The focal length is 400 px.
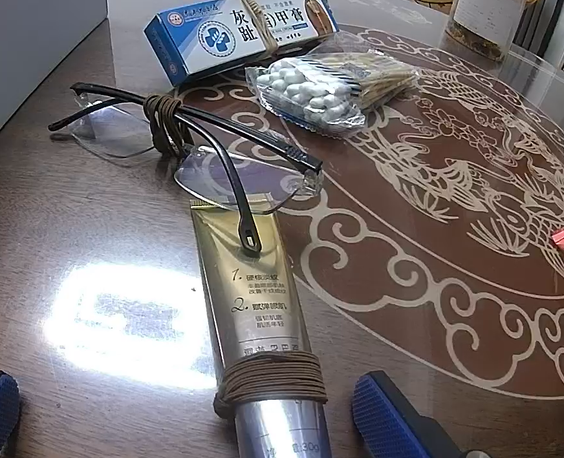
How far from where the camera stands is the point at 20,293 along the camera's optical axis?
0.113 meters

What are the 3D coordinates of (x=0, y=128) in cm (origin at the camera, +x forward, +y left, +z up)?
(16.4, 14.1, 5.6)

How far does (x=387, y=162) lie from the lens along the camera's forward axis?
0.196 m

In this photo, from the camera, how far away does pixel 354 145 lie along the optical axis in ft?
0.657

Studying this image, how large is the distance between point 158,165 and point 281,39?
0.417 feet

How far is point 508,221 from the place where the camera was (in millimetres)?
190

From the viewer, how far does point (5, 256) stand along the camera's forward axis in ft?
0.395

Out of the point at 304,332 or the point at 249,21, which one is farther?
the point at 249,21

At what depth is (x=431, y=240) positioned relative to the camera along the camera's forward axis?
0.548 feet

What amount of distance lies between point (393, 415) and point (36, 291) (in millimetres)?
117

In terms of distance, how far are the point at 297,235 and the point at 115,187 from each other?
2.98 inches

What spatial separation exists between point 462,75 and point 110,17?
1.005ft

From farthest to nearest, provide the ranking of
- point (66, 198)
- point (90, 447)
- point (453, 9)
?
point (453, 9) → point (66, 198) → point (90, 447)

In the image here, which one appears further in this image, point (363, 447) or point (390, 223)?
point (390, 223)

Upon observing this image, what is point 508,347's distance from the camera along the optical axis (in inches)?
5.48

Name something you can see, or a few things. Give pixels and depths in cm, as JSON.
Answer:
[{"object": "gold-and-silver cream tube", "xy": [286, 451], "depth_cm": 8.1}]

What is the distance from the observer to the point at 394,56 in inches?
11.87

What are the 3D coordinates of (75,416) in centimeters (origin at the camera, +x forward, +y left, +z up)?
(9.3, 5.6, -5.4)
